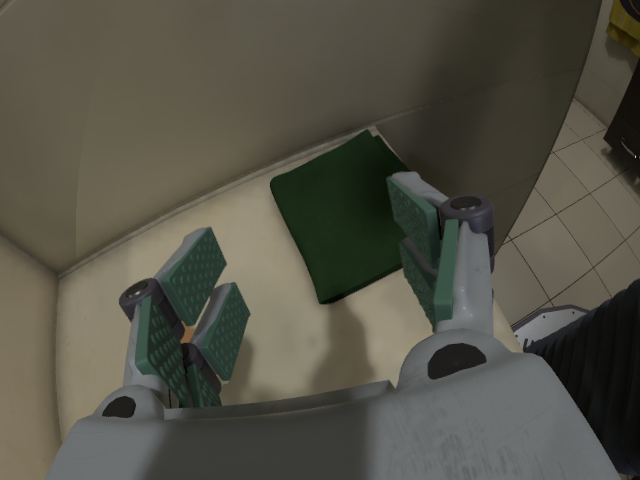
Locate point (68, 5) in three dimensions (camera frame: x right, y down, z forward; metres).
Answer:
(-0.195, -0.182, 0.134)

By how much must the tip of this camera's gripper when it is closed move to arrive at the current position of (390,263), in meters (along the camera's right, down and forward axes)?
(0.065, 0.010, 0.135)

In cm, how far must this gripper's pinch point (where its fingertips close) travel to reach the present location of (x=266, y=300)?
16.1

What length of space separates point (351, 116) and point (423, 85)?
3.89 inches

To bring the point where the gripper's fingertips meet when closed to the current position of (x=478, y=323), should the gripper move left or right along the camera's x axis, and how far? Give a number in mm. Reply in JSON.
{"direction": "right", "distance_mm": 31}

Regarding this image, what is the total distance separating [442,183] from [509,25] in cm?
29.3

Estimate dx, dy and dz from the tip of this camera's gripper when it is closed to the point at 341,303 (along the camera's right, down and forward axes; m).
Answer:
(0.022, 0.044, 0.133)

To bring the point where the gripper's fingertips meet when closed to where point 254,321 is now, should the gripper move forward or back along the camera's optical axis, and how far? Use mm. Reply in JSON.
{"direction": "forward", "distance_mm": 139}

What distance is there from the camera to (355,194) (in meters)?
0.304

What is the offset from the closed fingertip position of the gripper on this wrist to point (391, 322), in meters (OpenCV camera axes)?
(0.062, 0.057, 0.115)

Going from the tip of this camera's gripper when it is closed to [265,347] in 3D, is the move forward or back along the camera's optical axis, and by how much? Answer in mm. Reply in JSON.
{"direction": "forward", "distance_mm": 124}

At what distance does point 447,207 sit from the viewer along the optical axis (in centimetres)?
8.1

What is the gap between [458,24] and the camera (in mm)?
266

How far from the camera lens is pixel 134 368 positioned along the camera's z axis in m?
0.057

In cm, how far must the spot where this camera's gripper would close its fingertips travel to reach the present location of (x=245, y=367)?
16.6

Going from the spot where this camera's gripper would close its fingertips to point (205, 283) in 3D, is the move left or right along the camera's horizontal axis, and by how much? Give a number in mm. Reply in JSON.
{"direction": "left", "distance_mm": 41}

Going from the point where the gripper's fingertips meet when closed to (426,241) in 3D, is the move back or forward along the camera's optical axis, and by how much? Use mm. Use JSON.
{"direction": "back", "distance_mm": 37}

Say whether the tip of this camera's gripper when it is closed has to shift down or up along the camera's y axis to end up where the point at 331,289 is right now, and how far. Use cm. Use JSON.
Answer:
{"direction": "down", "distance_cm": 3.1}

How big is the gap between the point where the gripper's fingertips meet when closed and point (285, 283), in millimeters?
158

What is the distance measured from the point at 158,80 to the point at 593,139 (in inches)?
82.81
